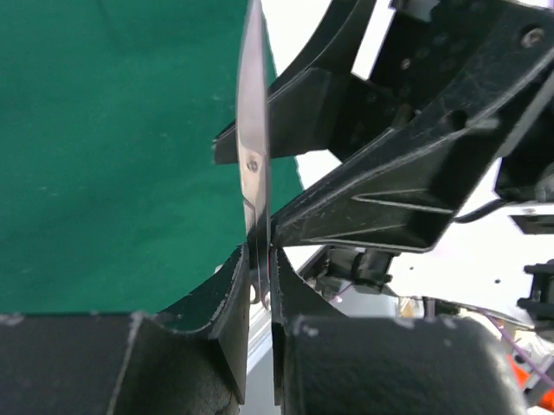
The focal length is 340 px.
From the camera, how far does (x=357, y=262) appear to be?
62.4 cm

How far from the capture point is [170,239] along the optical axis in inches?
15.26

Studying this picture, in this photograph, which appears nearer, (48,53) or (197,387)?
(197,387)

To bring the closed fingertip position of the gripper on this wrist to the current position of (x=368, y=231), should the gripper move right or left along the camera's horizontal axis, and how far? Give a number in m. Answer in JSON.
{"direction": "right", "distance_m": 0.046}

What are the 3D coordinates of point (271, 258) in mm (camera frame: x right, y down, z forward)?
(-1, 17, 126)

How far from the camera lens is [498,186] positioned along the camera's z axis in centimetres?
23.4

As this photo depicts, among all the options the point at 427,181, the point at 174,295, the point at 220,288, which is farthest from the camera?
the point at 174,295

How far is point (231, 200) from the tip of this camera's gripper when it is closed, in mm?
307

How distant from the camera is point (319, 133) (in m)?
0.201

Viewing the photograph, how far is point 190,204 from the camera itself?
0.402 m

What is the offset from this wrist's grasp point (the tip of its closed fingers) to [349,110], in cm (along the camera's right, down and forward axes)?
(4.7, -7.4, 4.1)

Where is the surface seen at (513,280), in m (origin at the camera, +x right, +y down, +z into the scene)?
(0.302, 0.087, 0.425)

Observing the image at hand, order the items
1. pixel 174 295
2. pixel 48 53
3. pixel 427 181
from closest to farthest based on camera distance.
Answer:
pixel 427 181
pixel 48 53
pixel 174 295

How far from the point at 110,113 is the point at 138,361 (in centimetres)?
33.8

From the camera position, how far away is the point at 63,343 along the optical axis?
0.103ft

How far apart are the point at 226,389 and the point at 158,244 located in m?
0.335

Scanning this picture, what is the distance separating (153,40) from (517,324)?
1.755 ft

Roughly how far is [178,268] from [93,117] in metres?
0.187

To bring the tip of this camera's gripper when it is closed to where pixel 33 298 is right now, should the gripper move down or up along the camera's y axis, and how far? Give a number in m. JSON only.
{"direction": "down", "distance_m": 0.058}

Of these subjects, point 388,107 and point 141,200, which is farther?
point 141,200

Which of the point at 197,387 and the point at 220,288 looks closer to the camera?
the point at 197,387

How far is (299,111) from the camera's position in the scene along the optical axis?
185mm

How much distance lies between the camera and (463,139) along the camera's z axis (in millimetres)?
126

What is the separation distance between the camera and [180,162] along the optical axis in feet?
1.257

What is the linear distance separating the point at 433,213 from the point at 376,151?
0.128 ft

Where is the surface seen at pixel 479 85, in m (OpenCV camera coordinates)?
(0.069, -0.043, 0.114)

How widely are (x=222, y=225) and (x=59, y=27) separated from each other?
0.860ft
